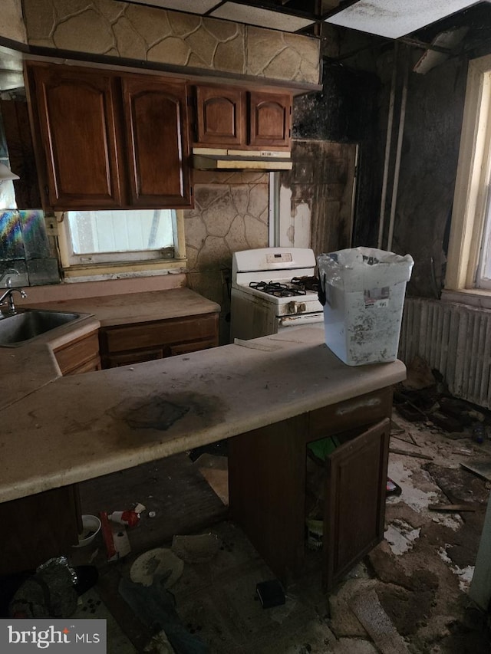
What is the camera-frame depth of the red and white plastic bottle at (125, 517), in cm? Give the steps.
Edge pixels: (107, 518), (139, 518)
Physical size across the line of sight ≈ 16.1 cm
Size in pixels = 139 − 107 = 32 px
Focal length ≈ 420 px
Distance = focal length × physical size / size in pixels = 420 × 16.1 / 32 = 211.3 cm
